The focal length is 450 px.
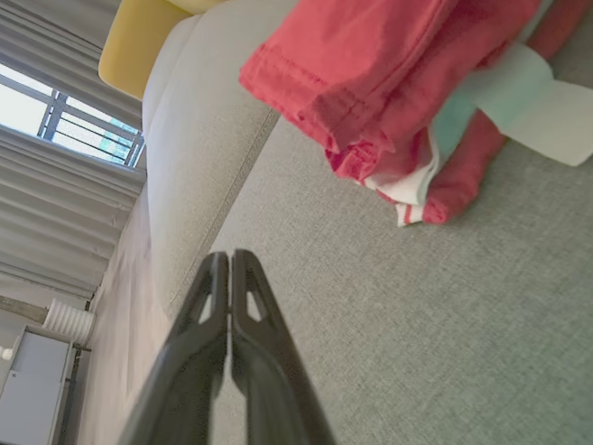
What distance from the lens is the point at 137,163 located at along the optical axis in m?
3.701

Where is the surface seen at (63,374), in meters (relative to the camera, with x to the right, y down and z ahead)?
(-1.484, 0.975, 2.637)

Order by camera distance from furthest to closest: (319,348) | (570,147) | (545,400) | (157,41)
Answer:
1. (157,41)
2. (319,348)
3. (570,147)
4. (545,400)

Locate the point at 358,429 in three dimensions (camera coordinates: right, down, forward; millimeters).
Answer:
(24, 82, 180)

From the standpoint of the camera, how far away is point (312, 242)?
255 mm

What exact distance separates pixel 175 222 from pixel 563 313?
1.924 ft

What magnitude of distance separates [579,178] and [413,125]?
52 millimetres

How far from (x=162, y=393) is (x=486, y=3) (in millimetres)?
154

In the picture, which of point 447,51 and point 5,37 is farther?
point 5,37

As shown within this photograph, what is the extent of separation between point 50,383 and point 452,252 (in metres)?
2.976

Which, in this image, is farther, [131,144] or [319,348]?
[131,144]

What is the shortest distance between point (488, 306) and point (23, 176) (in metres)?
4.006

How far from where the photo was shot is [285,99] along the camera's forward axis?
0.606 feet

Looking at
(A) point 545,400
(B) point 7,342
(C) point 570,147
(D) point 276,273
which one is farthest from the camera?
(B) point 7,342

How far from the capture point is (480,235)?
171 mm

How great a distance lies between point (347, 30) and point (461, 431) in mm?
142

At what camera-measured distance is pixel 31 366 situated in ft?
8.297

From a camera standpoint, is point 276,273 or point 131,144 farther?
point 131,144

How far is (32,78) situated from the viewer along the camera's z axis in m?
3.155

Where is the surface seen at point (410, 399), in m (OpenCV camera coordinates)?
(0.040, 0.064, 0.167)

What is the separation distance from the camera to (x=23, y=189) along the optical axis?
135.20 inches

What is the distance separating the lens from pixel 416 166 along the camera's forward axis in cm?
18.2

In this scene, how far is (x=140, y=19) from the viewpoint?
244.3 cm
